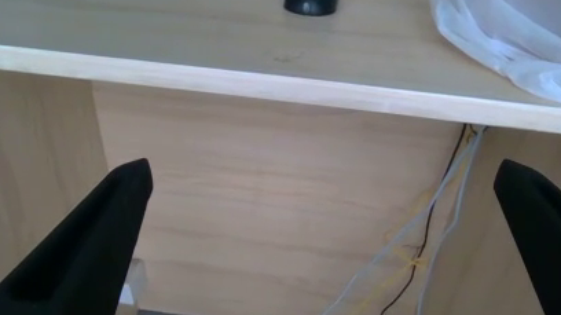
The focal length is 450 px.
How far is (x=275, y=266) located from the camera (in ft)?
3.413

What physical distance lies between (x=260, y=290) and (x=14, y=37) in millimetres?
877

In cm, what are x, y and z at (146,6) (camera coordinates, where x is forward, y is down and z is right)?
(42.8, -14.2, -12.5)

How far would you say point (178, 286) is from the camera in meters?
1.132

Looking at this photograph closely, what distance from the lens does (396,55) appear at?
13.68 inches

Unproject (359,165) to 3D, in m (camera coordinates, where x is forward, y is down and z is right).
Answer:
(0.863, 0.017, 0.157)

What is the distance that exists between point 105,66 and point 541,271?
30.3 cm

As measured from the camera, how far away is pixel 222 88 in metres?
0.314

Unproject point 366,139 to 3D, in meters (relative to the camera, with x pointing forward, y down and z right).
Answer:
(0.832, -0.033, 0.164)

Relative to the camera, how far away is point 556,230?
0.320ft

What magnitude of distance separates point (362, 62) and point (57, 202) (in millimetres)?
659

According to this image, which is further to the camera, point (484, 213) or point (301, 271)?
point (301, 271)

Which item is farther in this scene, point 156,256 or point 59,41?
point 156,256

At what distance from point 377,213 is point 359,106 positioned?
2.132ft

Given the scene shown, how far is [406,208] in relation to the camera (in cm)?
90.2

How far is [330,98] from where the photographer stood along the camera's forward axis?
0.305 meters

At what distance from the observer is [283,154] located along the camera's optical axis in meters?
0.873

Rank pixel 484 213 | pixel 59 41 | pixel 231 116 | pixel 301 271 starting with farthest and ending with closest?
pixel 301 271 → pixel 231 116 → pixel 484 213 → pixel 59 41

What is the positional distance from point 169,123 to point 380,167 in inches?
16.46

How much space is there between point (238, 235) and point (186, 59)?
28.59 inches

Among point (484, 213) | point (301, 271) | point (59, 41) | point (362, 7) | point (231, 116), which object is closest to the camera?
point (59, 41)

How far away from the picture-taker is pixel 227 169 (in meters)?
0.911

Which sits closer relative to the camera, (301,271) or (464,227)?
(464,227)
